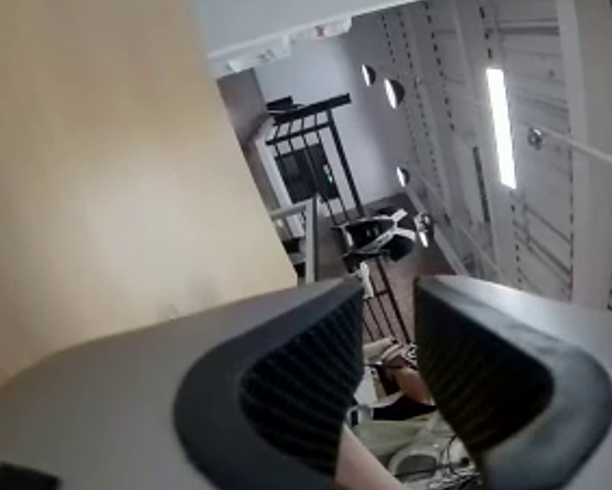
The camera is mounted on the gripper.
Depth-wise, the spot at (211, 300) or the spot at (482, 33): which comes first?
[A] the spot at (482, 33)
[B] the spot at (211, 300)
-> [B] the spot at (211, 300)
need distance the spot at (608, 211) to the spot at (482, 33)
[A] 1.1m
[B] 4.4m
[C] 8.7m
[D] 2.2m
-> [D] 2.2m
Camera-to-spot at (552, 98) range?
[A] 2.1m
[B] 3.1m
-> [A] 2.1m
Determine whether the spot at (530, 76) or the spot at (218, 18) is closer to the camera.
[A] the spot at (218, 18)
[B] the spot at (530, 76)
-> [A] the spot at (218, 18)
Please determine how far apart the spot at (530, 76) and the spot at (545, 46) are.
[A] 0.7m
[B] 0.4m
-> [B] 0.4m
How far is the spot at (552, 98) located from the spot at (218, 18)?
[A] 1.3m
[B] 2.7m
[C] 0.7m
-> [B] 2.7m
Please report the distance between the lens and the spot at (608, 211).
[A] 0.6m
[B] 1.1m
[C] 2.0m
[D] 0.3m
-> [C] 2.0m
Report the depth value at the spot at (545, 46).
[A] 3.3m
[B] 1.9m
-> [B] 1.9m
